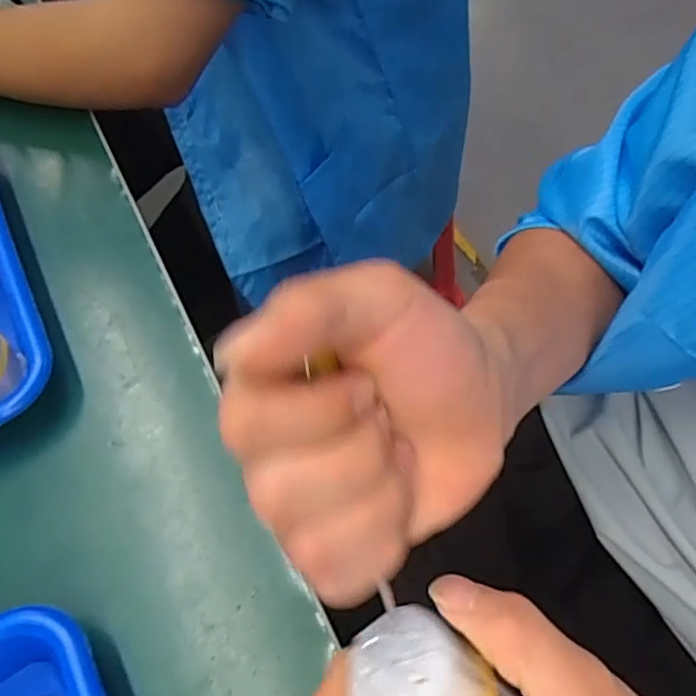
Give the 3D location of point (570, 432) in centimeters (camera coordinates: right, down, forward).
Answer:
(15.9, 5.9, 43.6)

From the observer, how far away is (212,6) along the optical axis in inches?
15.31

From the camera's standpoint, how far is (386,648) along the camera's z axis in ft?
0.69

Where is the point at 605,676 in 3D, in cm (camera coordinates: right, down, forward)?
(8.5, 10.7, 20.6)

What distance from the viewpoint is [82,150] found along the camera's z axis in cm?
44.7

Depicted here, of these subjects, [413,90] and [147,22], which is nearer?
[147,22]

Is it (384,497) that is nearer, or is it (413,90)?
(384,497)

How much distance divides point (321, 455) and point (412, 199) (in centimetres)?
63.7

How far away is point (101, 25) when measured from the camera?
1.306ft

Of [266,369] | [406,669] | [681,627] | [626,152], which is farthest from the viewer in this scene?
[681,627]

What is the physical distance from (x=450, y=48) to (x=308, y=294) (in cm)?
54.8

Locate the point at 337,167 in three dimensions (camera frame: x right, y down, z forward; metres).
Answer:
(-0.010, -0.194, 0.641)

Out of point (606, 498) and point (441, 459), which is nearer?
point (441, 459)

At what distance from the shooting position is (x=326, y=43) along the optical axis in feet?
1.78

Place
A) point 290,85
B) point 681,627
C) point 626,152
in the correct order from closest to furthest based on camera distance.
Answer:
point 626,152
point 681,627
point 290,85

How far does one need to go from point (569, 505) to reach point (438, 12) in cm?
47.1

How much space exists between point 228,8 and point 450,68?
1.064 ft

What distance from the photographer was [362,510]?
0.616 ft

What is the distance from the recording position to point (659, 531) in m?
0.38

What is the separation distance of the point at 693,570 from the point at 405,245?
1.778ft

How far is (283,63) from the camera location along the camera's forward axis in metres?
0.54

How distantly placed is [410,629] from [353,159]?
53.0cm

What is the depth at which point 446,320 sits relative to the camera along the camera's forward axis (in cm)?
19.9
